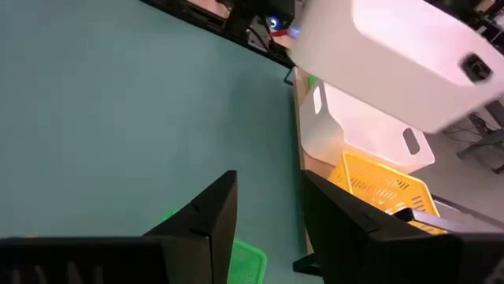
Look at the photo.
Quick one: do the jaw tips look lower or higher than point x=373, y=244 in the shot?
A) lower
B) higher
B
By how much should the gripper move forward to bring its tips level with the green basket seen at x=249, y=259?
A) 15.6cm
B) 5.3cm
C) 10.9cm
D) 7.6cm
C
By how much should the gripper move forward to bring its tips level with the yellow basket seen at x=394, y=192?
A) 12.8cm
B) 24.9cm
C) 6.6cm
B
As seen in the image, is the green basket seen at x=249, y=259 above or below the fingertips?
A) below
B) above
A
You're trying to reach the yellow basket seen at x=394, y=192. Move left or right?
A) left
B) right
B
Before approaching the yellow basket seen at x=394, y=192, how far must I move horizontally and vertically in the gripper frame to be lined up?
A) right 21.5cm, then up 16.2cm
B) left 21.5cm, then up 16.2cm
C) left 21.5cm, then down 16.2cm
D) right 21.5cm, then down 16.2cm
D
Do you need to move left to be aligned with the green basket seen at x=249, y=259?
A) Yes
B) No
A
